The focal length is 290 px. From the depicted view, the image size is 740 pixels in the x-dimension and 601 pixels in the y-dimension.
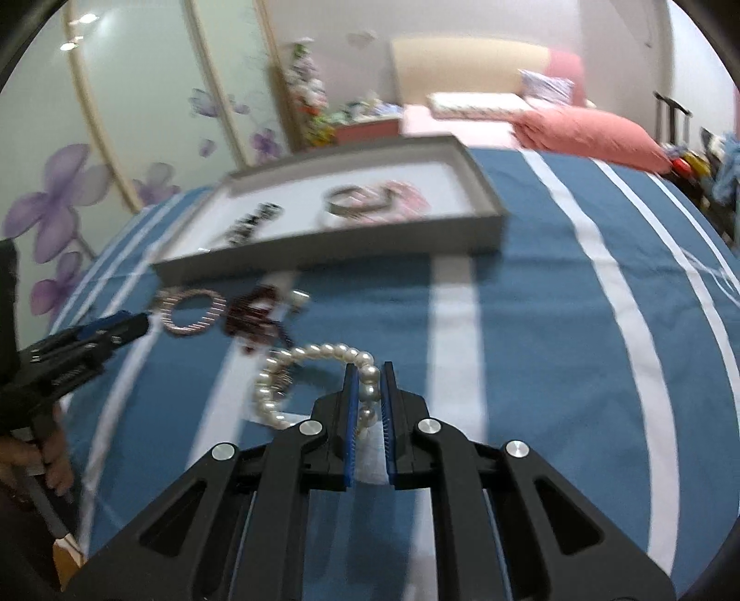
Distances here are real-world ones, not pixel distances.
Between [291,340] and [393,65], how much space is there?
2.219m

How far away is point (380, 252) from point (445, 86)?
2089 mm

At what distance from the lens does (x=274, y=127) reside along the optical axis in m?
1.707

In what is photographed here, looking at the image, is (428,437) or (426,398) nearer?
(428,437)

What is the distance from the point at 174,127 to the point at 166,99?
0.523 ft

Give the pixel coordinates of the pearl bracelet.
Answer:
(296,370)

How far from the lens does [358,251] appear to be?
203 millimetres

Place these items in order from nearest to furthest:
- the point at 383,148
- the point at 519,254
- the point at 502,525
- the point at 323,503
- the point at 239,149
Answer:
the point at 502,525 → the point at 323,503 → the point at 519,254 → the point at 383,148 → the point at 239,149

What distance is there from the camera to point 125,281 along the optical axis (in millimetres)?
291

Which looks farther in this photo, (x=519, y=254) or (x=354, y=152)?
(x=354, y=152)

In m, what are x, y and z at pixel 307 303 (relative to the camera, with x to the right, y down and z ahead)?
(-0.043, 0.002, 0.194)

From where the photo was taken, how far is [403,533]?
0.094 metres

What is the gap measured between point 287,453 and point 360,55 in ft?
7.659

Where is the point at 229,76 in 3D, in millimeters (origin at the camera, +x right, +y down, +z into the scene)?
(-829, -1322, 1135)

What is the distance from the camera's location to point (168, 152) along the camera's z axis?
901 millimetres

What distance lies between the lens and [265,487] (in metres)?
0.050

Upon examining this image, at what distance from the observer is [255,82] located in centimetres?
139.1

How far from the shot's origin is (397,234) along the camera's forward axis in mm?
190
